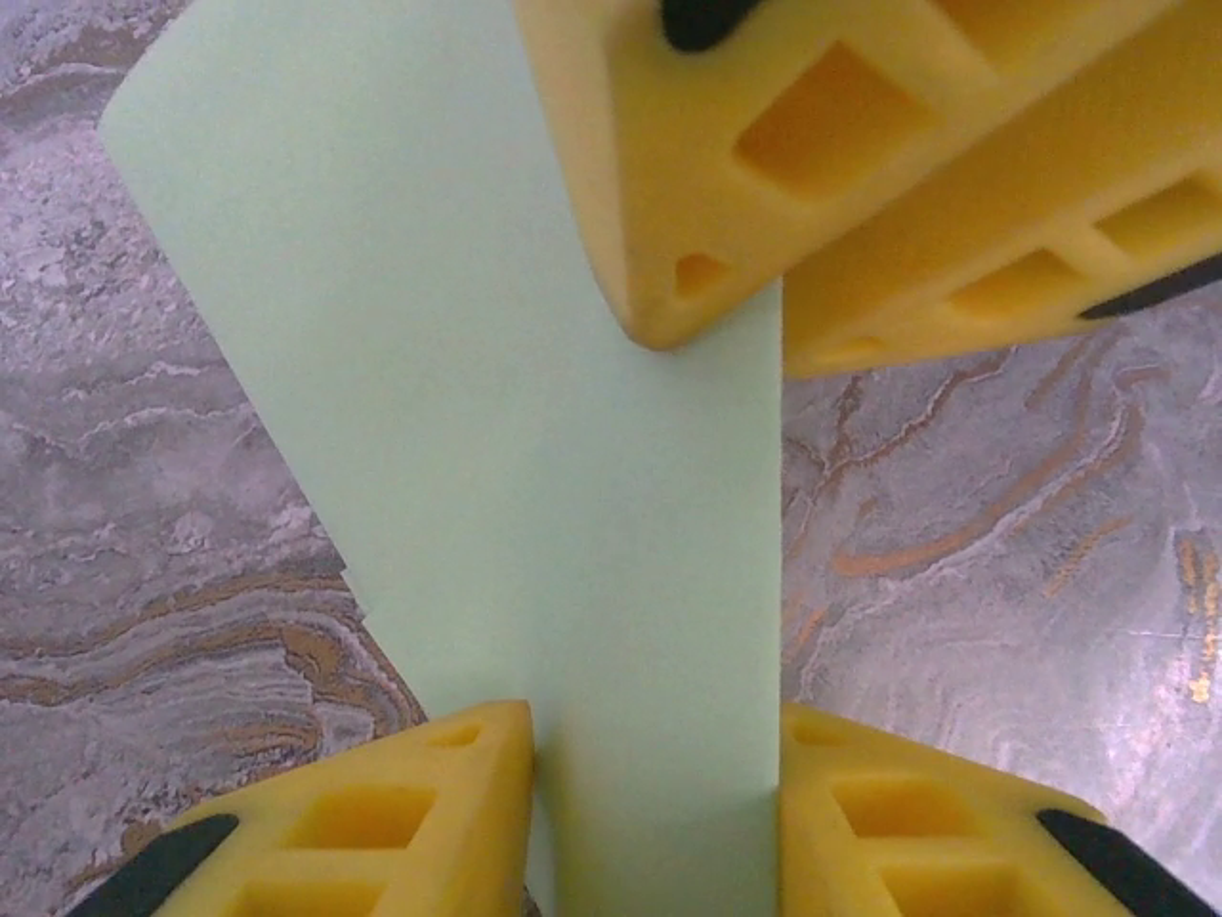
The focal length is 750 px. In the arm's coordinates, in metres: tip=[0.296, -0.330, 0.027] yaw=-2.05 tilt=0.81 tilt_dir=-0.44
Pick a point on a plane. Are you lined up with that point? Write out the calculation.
Plane: at (480, 480)
Where the gripper would land if it went straight down: (631, 741)
Gap right in the picture ≈ -0.019 m
Gap up in the picture ≈ 0.033 m
Picture right, in the arm's axes = (cos(yaw), sin(yaw)) = (cos(-2.05), sin(-2.05)) = (-0.461, -0.887)
Picture up, in the arm's axes = (-sin(yaw), cos(yaw)) = (0.887, -0.461)
Move = gap right · picture right + gap up · picture up = -0.019 · (-0.461, -0.887) + 0.033 · (0.887, -0.461) = (0.038, 0.002) m
Target = tip + move = (0.296, -0.330) + (0.038, 0.002) = (0.334, -0.328) m
Length of the move = √(0.038² + 0.002²) = 0.038 m
Lined up (within 0.02 m)? 0.038 ≥ 0.02, so no
